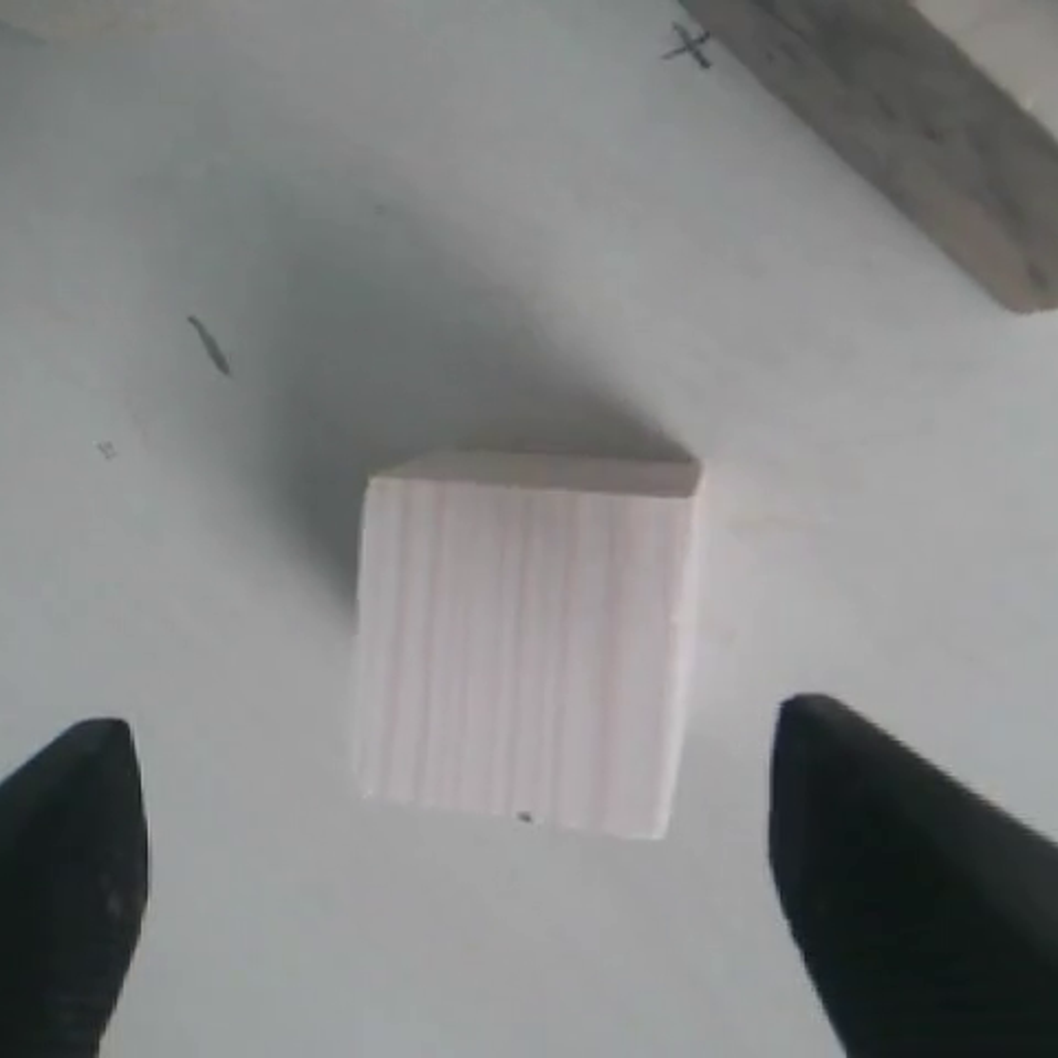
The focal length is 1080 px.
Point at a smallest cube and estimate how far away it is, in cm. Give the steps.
Location: (521, 578)
Endpoints: (360, 628), (679, 650)
Apparent size = sqrt((679 - 360)^2 + (650 - 628)^2) = 320 px
True size: about 4.7 cm
Distance from the camera = focal length * true size / apparent size = 1080 * 4.7 / 320 = 15.9 cm
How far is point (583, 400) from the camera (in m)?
0.205
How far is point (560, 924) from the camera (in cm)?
21.6
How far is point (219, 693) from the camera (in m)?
0.229
